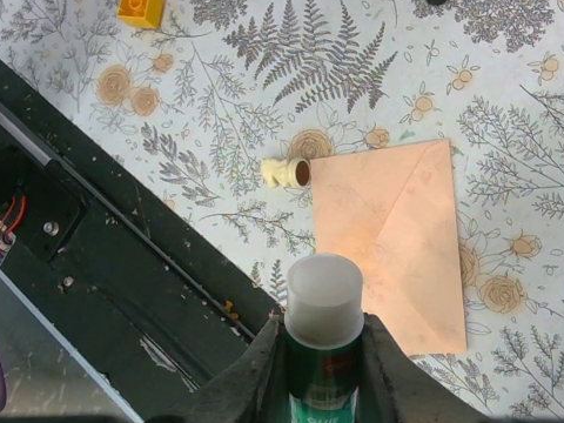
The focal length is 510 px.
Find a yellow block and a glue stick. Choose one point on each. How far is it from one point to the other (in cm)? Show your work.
Yellow block: at (140, 7), depth: about 45.7 cm
Glue stick: at (323, 319), depth: about 11.3 cm
Offset in the image plane: about 29.6 cm
Depth offset = 45.7 - 11.3 = 34.4 cm
Total distance = sqrt(offset in the image plane^2 + depth offset^2) = sqrt(29.6^2 + 34.4^2) = 45.4 cm
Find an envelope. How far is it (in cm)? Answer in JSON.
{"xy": [382, 189], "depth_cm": 39.8}
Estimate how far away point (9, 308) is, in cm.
50.7
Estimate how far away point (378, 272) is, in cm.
39.5
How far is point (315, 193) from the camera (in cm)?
41.6
